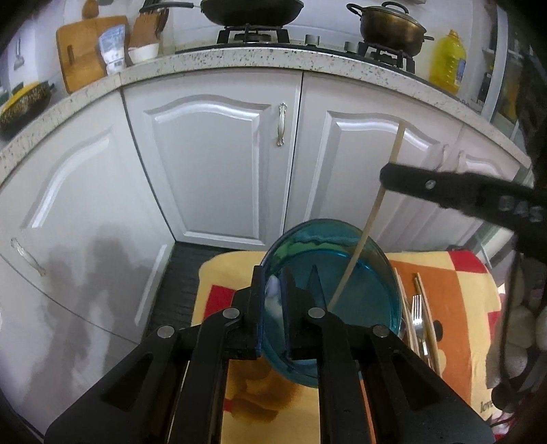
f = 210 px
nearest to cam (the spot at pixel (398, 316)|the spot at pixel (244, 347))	The spot at pixel (244, 347)
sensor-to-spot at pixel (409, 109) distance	351 mm
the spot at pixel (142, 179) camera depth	564 mm
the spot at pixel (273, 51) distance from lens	295 mm
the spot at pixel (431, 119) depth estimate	351 mm
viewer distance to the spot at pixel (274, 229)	731 mm
